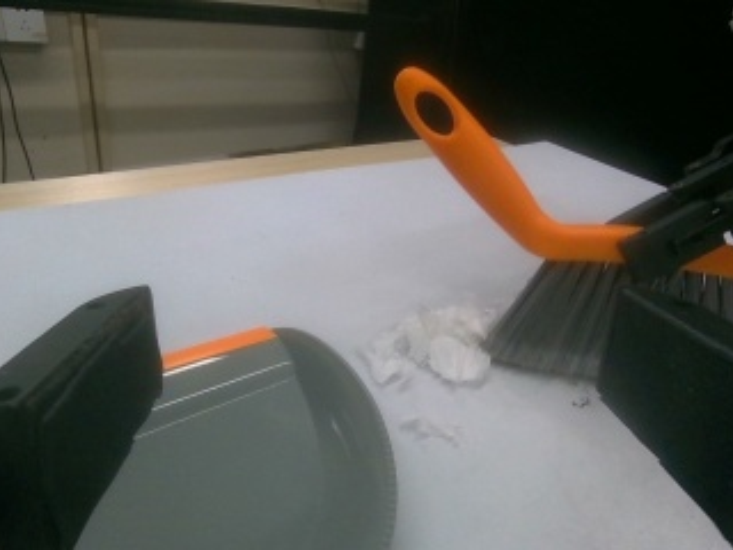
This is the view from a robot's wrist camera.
The bristles @ (580, 312) vs the pan @ (266, 459), which is nearer the lens?
Answer:
The pan
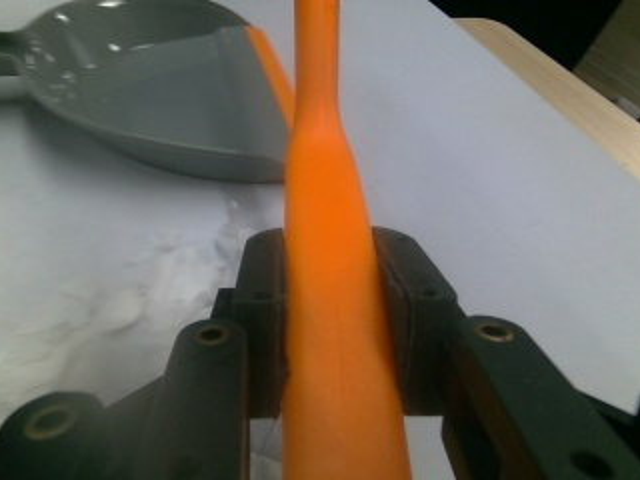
Pixel (253, 353) vs pixel (177, 95), which is nearer the lens?
Answer:
Pixel (253, 353)
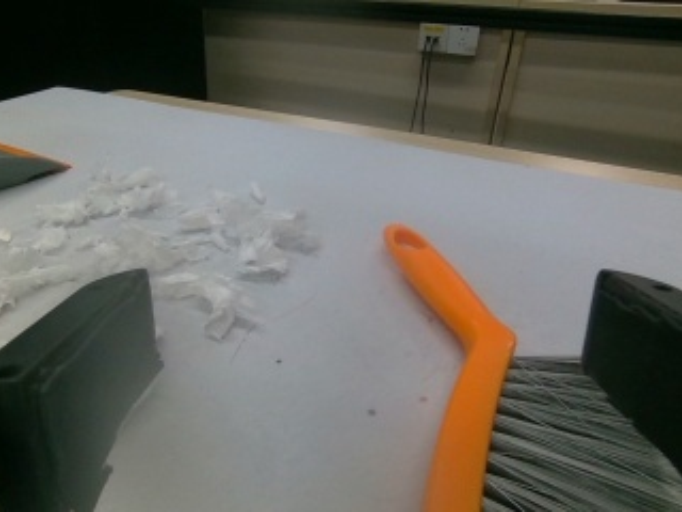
The brush @ (482, 361) vs pixel (77, 229), which is nearer the lens?
Answer:
The brush @ (482, 361)
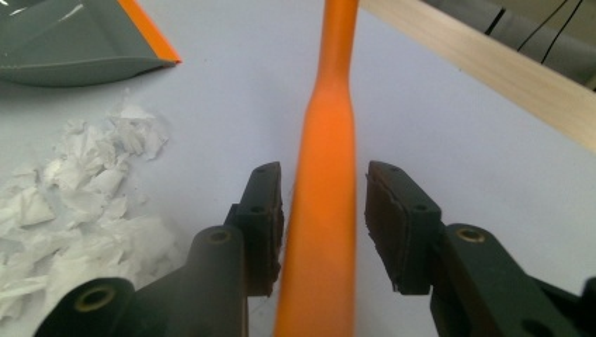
Pixel (18, 306) vs the unbranded orange brush handle @ (326, 162), which is nearer the lens?
Answer:
The unbranded orange brush handle @ (326, 162)
